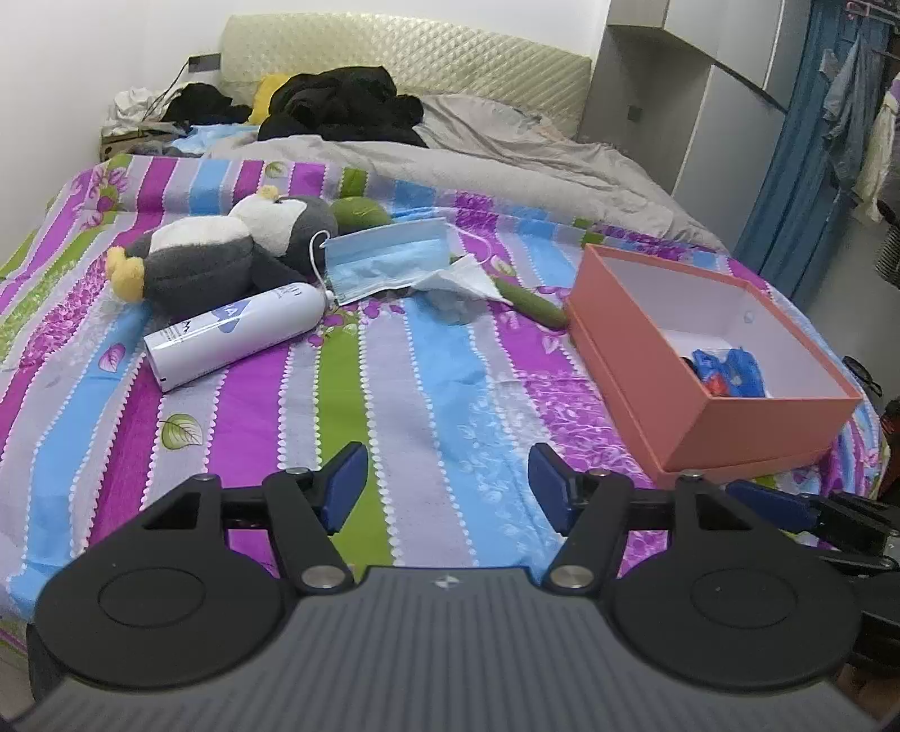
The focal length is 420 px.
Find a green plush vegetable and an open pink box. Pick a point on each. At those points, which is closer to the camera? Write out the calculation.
Green plush vegetable: at (535, 303), depth ≈ 57.0 cm
Open pink box: at (698, 418), depth ≈ 30.1 cm
Comparison: 30.1 < 57.0
Answer: open pink box
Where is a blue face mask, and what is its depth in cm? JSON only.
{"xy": [388, 260], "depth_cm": 54.3}
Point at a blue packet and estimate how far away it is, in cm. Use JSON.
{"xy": [730, 375], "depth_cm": 47.4}
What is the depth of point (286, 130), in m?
0.931
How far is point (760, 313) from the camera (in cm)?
55.2
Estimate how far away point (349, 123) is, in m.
0.990
